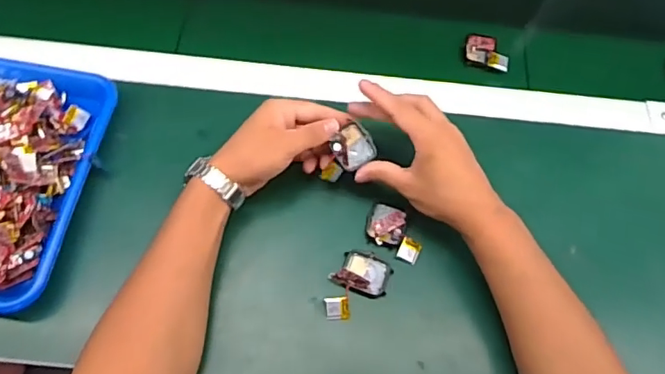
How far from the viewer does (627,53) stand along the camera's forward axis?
2.885 feet

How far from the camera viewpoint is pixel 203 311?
0.450 metres

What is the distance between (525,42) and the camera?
994mm

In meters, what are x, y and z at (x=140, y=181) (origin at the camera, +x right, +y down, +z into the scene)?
(-0.199, -0.005, 0.537)

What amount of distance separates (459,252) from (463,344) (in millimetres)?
85

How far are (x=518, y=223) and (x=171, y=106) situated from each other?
0.368m

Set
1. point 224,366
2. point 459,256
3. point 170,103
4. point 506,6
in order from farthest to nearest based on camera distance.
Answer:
point 506,6
point 170,103
point 459,256
point 224,366

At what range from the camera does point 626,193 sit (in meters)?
0.581

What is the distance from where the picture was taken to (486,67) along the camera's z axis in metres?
0.594

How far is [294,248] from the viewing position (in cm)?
49.6

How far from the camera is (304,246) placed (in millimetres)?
498

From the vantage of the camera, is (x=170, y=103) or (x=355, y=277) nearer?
(x=355, y=277)

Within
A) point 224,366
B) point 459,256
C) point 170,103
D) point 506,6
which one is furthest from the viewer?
point 506,6

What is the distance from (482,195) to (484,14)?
928 millimetres

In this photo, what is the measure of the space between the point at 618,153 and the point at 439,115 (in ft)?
0.797

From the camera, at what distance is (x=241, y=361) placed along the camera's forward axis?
455mm

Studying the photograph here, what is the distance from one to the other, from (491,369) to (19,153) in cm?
47.0

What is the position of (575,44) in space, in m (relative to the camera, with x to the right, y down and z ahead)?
(0.439, -0.257, 0.940)

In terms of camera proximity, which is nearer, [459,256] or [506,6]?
[459,256]

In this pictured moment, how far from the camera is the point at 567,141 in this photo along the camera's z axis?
0.577 m

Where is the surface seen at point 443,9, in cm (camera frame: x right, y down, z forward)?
(27.8, -44.3, 129.7)

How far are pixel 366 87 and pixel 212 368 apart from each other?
28.0cm
